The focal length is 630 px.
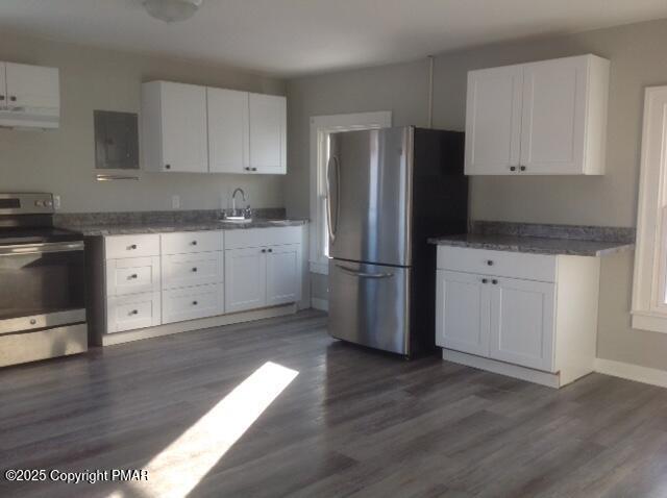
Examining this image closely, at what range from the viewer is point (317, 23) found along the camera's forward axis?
4.03 m

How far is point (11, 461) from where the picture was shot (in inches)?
111

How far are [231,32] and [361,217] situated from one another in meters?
1.55

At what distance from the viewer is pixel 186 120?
5203mm

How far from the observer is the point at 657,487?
265cm

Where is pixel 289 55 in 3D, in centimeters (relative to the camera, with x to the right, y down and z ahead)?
(-35, -154, 505)

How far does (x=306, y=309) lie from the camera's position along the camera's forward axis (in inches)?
239

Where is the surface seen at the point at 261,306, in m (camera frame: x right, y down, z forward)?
(-0.64, 0.51, 5.62)

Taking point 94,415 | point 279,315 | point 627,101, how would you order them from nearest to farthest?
point 94,415
point 627,101
point 279,315

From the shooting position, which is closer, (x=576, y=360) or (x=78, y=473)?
(x=78, y=473)

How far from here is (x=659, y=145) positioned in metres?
3.84

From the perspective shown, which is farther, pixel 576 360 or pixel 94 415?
pixel 576 360

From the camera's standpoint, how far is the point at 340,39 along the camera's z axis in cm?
446

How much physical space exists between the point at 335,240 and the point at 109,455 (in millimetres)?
2389

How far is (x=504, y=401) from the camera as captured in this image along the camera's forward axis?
363 centimetres

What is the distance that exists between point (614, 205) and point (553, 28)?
1202 mm

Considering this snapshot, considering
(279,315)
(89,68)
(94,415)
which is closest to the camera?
(94,415)

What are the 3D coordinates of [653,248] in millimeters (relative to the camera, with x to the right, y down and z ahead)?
(1987, -3, 3934)

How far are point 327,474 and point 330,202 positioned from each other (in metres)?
2.44

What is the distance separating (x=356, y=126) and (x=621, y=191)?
7.97 feet

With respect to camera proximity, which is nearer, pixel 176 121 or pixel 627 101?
pixel 627 101

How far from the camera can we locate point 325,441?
10.0 ft

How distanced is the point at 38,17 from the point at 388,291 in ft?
9.47
